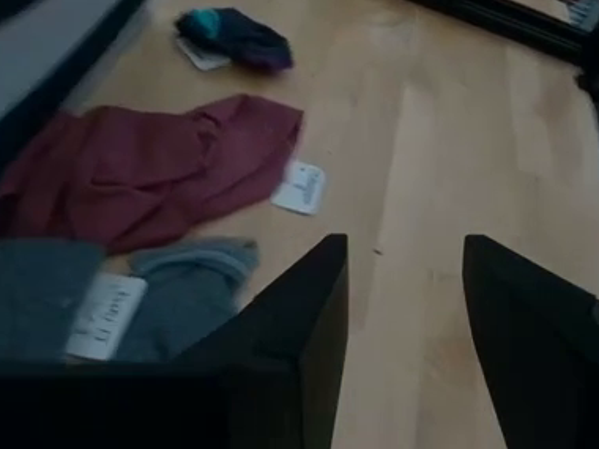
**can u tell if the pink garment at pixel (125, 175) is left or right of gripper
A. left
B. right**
A

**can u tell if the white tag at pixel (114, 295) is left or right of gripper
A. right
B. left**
B

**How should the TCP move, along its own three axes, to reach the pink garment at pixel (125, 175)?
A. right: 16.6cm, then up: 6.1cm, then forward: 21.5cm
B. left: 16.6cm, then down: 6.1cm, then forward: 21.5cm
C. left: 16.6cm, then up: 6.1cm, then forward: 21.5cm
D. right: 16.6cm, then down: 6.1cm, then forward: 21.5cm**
B

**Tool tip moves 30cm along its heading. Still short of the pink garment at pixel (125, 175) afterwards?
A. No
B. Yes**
A

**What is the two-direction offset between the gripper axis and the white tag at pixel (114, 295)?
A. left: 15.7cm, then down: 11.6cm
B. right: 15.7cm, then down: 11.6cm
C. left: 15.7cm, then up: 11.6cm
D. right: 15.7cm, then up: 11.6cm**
A

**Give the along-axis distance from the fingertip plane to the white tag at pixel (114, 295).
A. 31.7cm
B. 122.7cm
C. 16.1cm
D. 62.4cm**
C

